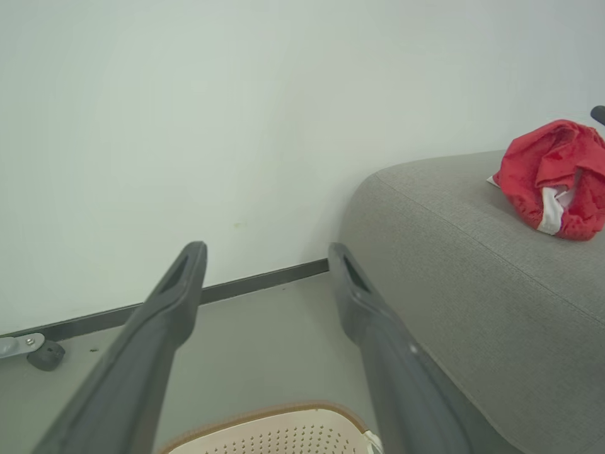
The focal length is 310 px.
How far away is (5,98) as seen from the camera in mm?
376

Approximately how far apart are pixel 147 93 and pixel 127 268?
0.344 meters

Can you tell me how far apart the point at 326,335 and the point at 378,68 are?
570 mm

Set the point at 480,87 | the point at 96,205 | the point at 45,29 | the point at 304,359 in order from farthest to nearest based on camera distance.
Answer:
the point at 480,87, the point at 304,359, the point at 96,205, the point at 45,29

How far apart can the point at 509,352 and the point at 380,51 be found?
553 mm

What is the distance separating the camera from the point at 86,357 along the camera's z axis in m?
0.562

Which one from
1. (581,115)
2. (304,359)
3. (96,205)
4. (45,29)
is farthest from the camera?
(581,115)

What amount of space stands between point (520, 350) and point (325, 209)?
1.508 ft

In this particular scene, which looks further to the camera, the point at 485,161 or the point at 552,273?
the point at 485,161

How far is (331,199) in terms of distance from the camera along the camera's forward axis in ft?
2.469

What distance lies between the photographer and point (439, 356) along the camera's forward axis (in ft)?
1.720

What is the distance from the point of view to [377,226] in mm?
637

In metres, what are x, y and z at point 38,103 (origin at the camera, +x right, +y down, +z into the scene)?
(-0.382, -0.182, 0.398)

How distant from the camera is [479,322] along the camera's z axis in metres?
0.463

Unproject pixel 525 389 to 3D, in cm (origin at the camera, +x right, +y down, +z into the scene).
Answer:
(29.2, 21.3, 41.3)

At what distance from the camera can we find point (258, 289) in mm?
790

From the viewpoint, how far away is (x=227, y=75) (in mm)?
508

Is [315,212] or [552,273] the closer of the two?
[552,273]

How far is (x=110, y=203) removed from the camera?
1.690ft

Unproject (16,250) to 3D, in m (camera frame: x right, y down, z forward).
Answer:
(-0.503, 0.040, 0.471)

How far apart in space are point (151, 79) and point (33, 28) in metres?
0.159

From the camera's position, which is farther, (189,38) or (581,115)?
(581,115)

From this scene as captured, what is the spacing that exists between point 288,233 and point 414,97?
1.342 feet
